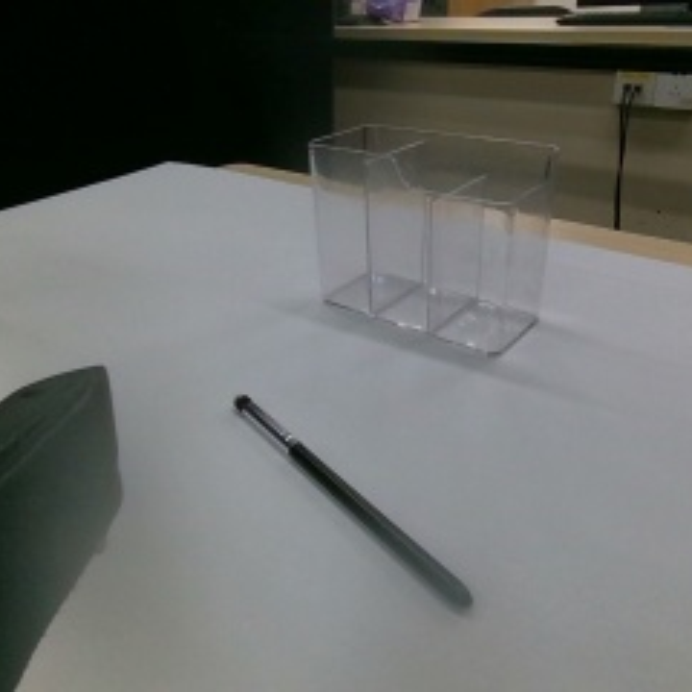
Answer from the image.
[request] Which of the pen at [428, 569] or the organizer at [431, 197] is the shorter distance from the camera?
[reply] the pen
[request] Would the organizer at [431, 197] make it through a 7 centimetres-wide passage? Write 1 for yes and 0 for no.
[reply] 0
